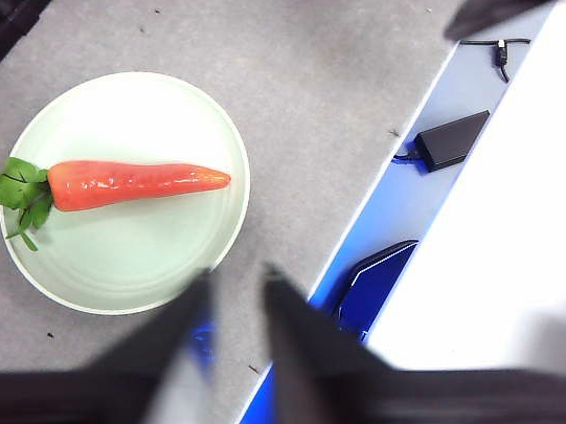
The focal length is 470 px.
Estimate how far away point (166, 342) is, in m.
0.087
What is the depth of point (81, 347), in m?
0.364
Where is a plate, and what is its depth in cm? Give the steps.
Position in the image: (126, 244)
Endpoints: (121, 313), (136, 72)
Size in pixels = √((136 - 121)² + (313 - 72)²) = 241 px
Actual size ≈ 19.5 cm
Depth = focal length × actual size / size in pixels = 470 × 19.5 / 241 = 38.0 cm
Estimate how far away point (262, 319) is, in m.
0.360
